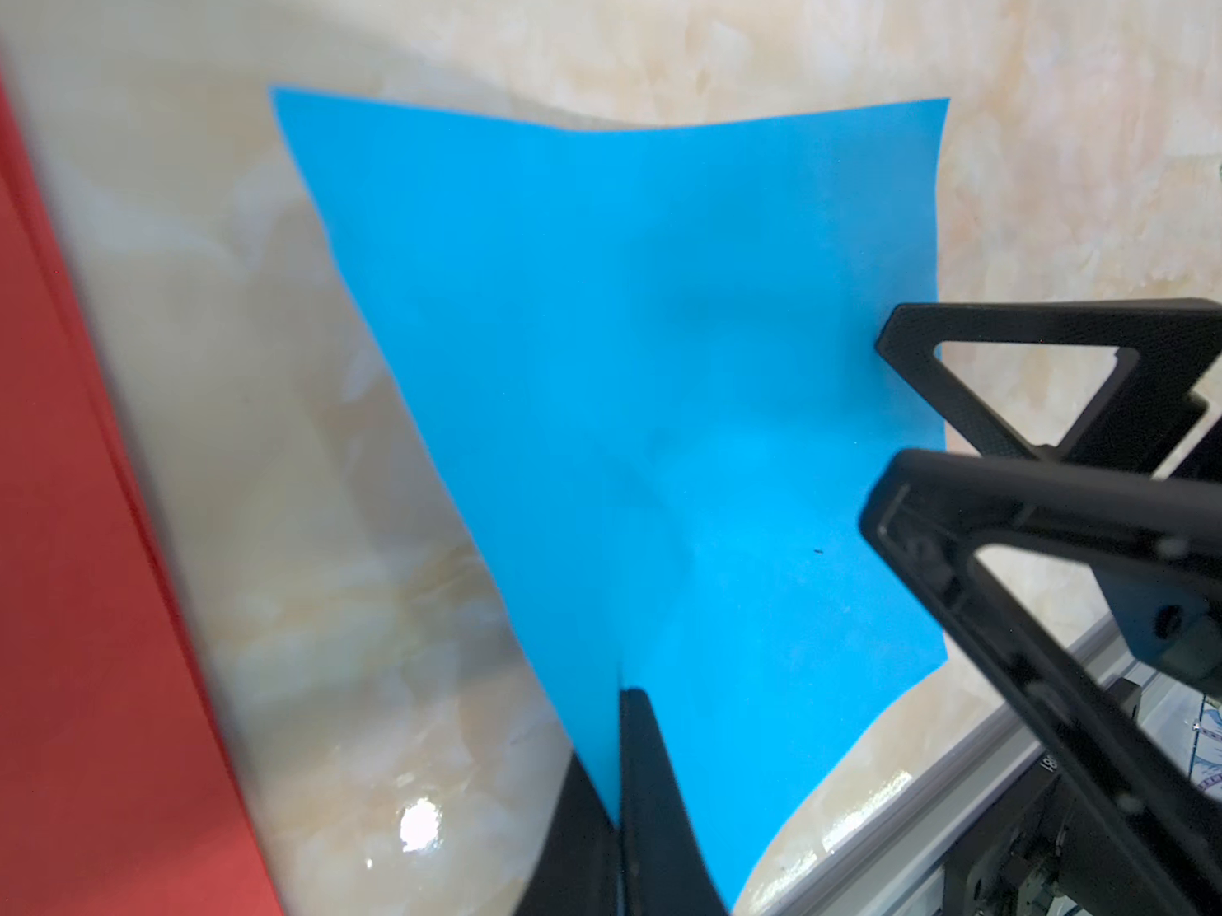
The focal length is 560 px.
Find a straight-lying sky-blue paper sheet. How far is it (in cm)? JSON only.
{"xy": [625, 300], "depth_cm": 11.7}
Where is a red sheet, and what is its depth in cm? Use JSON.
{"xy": [38, 787], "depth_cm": 8.0}
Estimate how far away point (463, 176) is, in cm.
9.8
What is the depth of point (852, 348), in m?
0.158
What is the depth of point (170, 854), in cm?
9.0
